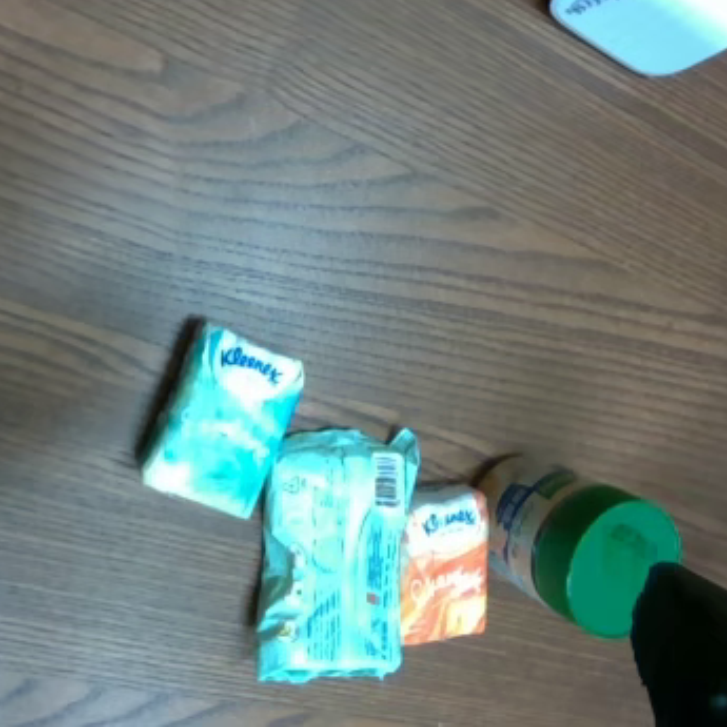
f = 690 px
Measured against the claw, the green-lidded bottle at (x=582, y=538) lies right.
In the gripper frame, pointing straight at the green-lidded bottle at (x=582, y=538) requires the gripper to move down.
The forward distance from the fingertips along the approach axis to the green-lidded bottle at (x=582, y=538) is 6.4 inches.
